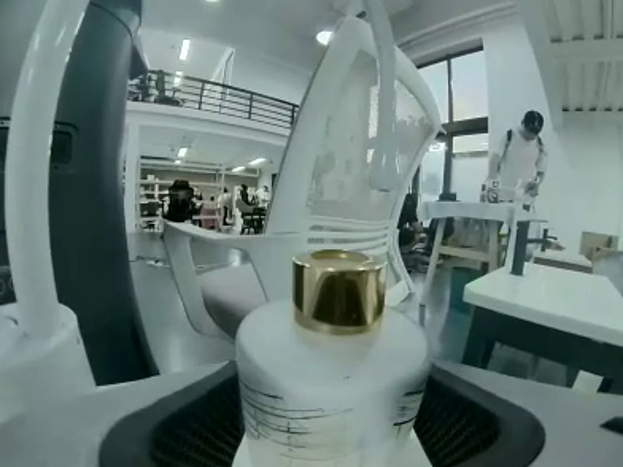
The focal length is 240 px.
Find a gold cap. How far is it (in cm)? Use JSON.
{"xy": [339, 289], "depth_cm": 7.9}
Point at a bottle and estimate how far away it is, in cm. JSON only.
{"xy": [332, 369], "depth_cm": 7.2}
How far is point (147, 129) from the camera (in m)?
3.83
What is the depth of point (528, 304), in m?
0.41
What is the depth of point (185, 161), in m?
5.06
